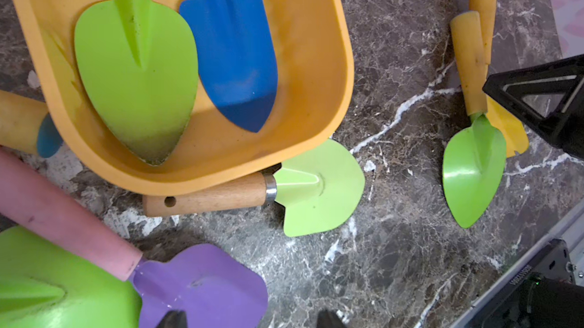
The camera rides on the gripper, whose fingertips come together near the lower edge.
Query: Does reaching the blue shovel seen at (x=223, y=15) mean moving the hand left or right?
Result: Left
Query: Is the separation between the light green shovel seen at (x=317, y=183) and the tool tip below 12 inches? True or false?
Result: True
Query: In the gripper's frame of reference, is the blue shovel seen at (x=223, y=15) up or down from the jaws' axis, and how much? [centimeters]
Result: Up by 8.0 centimeters
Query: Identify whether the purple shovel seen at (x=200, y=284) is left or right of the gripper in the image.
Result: Left
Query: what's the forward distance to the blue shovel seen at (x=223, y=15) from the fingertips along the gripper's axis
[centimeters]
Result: 16.3 centimeters
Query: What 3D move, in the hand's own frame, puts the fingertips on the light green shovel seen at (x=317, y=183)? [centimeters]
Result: Right by 5.2 centimeters / down by 3.1 centimeters / forward by 13.4 centimeters
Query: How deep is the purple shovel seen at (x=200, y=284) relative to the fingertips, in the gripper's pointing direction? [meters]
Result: 0.066 meters
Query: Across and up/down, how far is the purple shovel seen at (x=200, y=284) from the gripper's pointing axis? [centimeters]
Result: Left by 3.0 centimeters / down by 5.6 centimeters
